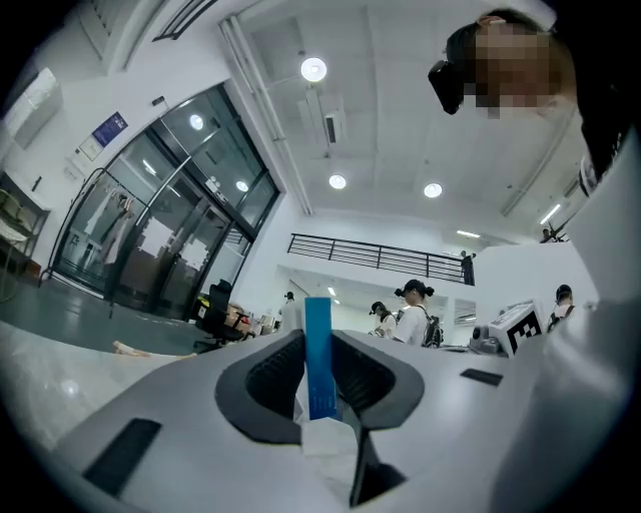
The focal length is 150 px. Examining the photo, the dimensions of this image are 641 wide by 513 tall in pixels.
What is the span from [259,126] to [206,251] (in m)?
3.13

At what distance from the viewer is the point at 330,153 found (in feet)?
13.43

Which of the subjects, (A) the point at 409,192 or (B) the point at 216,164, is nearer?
(B) the point at 216,164

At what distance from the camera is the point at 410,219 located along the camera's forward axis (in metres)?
4.50

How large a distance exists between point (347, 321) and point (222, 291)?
18.435ft

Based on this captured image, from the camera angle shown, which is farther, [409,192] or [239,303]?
[409,192]

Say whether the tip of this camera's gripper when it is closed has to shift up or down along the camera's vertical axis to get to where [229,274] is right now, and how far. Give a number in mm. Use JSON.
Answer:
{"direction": "down", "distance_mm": 345}

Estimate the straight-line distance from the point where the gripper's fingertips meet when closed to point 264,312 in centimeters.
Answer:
476.0

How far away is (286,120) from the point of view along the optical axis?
334.5cm

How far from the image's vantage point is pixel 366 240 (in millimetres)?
4544

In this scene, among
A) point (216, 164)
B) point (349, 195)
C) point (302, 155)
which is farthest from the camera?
point (349, 195)

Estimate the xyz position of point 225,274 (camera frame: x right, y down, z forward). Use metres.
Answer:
(-2.150, 0.388, 3.276)

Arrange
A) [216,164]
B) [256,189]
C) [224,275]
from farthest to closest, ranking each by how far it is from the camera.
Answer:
[256,189], [224,275], [216,164]

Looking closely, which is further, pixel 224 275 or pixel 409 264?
pixel 409 264

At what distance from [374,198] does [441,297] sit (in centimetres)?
374.6

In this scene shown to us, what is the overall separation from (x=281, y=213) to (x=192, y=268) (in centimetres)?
286.2

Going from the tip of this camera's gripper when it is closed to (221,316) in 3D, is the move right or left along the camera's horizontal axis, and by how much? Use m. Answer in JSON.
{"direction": "left", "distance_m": 1.405}

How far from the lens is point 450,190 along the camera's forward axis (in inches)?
144.32

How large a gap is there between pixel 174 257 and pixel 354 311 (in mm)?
6561

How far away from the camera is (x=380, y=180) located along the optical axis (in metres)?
4.41

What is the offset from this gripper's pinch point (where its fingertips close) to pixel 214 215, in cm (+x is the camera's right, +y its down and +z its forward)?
(-208.4, -90.8, 259.5)

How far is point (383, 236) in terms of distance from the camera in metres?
4.49

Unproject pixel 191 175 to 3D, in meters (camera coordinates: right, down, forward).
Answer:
(-2.174, -1.430, 2.008)

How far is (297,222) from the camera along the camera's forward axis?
5.44 meters

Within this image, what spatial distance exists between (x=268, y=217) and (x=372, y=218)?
10.943 ft

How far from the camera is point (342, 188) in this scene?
17.128ft

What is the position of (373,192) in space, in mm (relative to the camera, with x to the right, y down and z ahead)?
(1980, -2281, 4910)
